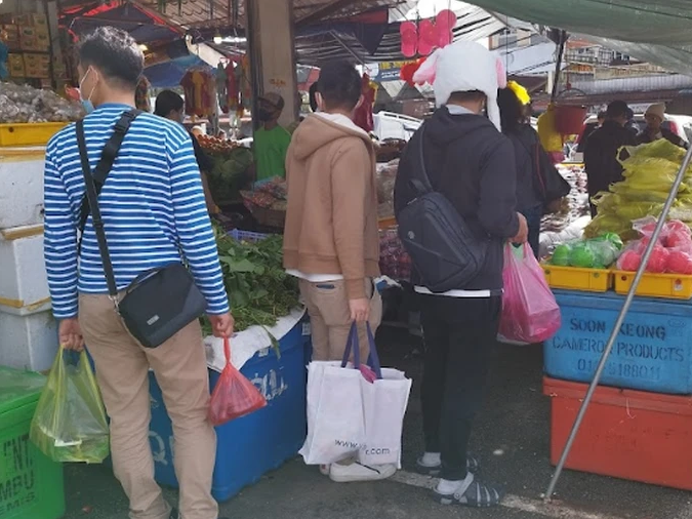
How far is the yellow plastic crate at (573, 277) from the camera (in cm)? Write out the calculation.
Opposite edges: (545, 276), (612, 281)
Actual span ≈ 34.2 cm
Span in pixels = √((612 - 545)² + (281 - 276)²) = 67 px
Focal length ≈ 700 px
Depth = focal length × actual span / span in pixels = 700 × 34.2 / 67 = 357.3 cm
